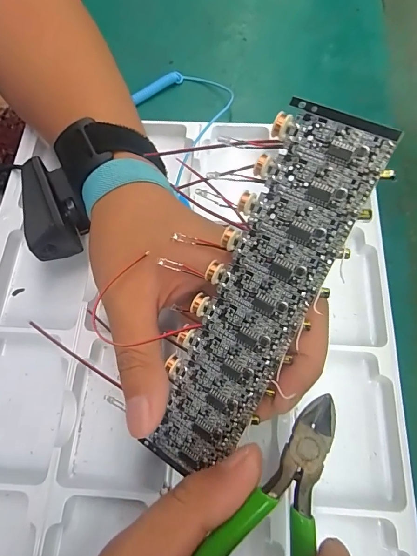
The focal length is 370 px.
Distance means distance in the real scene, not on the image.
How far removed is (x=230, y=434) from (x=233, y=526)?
35 mm

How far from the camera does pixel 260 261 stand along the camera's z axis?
14.8 centimetres

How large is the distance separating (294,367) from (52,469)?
157 mm

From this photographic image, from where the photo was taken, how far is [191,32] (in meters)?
0.361

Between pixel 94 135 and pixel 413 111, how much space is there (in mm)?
277

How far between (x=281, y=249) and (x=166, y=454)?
10.9 centimetres

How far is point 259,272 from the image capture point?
14.9 cm

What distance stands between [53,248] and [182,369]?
0.412 ft

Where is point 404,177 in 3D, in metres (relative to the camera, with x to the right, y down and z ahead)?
(0.159, -0.081, 0.296)

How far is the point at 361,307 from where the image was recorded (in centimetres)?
25.2

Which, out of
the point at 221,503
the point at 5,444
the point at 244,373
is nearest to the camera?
the point at 221,503

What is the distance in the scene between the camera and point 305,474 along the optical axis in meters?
0.129

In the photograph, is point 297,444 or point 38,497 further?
point 38,497

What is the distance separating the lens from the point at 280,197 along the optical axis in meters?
0.143

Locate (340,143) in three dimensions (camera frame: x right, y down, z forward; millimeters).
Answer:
(48, -49, 134)

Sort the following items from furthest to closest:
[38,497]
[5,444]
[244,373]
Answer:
[5,444], [38,497], [244,373]

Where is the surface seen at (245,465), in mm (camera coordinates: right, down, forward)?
(14, 68, 133)

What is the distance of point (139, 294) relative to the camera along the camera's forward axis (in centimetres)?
17.1

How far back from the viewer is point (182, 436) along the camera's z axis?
16.8 centimetres

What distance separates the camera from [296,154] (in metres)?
0.140

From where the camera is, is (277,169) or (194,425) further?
(194,425)

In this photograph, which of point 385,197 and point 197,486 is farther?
point 385,197

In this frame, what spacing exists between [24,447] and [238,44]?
1.246ft
